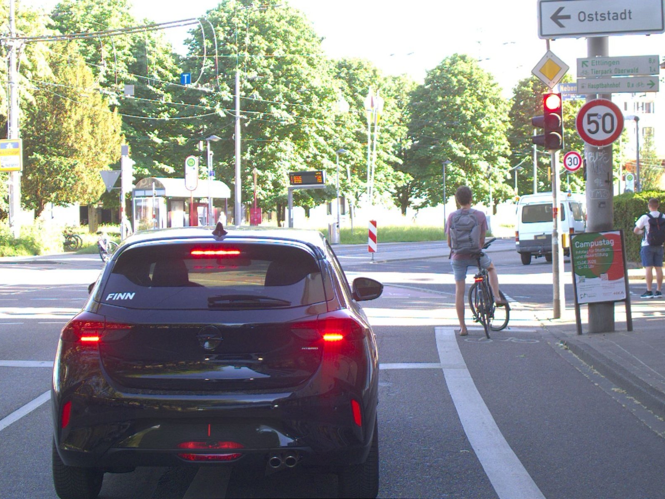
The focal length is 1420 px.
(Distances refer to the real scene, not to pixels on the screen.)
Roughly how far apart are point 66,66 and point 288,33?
48.6 feet

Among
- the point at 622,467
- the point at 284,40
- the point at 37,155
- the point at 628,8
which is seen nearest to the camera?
the point at 622,467

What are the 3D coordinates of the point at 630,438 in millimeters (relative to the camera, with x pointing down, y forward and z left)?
(1288, 9797, -2041)

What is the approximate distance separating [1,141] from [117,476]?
5557cm

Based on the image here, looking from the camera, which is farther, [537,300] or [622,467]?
[537,300]

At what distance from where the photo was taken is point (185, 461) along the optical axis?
270 inches

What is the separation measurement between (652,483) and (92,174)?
56.7 metres

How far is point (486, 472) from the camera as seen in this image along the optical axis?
860cm

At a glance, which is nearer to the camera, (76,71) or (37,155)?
(37,155)

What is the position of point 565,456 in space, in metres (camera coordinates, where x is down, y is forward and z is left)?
(1.31, 9.09, -1.48)

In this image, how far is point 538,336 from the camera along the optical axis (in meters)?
18.1

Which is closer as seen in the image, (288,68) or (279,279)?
(279,279)

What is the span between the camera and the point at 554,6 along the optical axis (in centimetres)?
1749

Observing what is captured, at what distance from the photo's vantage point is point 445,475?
8417 mm

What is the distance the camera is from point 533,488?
8087 millimetres

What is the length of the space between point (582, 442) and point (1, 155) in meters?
53.6

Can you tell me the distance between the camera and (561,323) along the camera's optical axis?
20.4m

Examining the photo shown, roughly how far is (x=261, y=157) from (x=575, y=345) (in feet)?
195

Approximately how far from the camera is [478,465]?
28.8ft

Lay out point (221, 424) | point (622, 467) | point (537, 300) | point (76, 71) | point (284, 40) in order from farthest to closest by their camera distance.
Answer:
point (284, 40), point (76, 71), point (537, 300), point (622, 467), point (221, 424)

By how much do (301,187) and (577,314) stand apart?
183 feet

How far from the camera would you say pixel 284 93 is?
73.3 m

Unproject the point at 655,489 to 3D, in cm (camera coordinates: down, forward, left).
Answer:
(134, 804, -181)
